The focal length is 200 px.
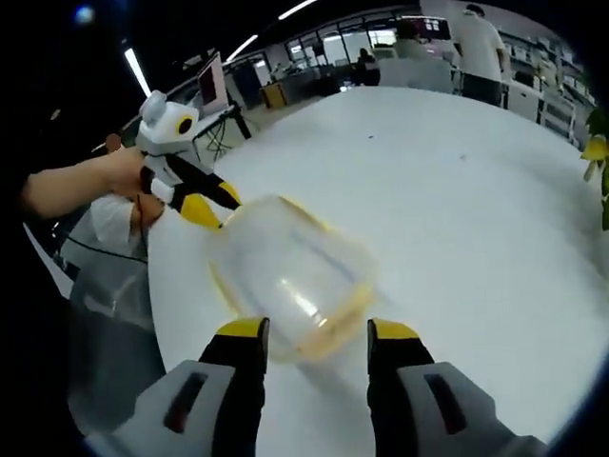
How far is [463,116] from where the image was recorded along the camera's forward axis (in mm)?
403

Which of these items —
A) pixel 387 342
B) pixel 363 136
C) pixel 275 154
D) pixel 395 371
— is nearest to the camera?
pixel 395 371

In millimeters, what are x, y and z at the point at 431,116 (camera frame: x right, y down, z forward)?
(347, -333, 436)

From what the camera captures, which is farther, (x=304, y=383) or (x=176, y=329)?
(x=176, y=329)

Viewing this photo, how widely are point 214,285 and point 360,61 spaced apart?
5.111m

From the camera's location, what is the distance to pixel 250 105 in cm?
461.5

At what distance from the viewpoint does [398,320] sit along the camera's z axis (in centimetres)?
17.0

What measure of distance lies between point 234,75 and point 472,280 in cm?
623.9

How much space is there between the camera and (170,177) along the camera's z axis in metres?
0.182

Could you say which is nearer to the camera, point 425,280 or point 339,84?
point 425,280

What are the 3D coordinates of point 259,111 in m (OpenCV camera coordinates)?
(-1.411, -3.254, 4.638)

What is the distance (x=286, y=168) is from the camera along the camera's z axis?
42.8 centimetres

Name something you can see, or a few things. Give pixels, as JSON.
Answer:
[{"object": "container", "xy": [291, 277]}]

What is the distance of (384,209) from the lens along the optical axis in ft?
0.874

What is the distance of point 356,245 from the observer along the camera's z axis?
243 mm

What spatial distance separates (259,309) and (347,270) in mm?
113

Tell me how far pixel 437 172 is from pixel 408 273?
19.9 centimetres

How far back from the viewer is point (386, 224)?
0.249m
